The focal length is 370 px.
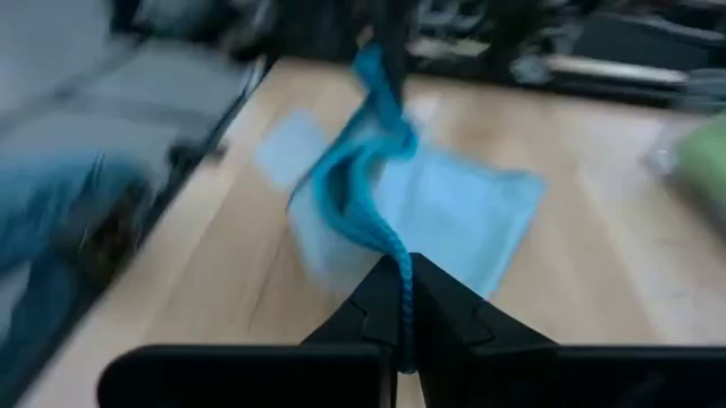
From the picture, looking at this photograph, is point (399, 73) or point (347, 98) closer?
point (399, 73)

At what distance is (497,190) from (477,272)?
0.11m

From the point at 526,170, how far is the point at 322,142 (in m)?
0.24

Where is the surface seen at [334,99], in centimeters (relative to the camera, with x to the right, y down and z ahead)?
(-4.1, -14.6, 49.9)

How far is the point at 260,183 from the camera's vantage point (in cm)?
36.1

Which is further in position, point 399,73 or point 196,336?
point 196,336

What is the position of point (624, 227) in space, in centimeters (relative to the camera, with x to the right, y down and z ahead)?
(26.0, 2.1, 36.5)

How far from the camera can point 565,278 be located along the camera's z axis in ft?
1.02

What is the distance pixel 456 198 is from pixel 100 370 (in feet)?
1.02

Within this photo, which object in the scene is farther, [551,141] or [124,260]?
[551,141]

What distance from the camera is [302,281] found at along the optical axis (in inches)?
11.15

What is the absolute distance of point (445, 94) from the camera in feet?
1.78

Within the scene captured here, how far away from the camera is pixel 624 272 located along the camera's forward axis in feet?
1.05

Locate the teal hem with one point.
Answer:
(381, 221)

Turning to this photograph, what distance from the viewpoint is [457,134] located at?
1.528ft

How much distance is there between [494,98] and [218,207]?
429 millimetres

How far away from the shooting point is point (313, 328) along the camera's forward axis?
0.26m

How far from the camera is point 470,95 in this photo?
1.801ft
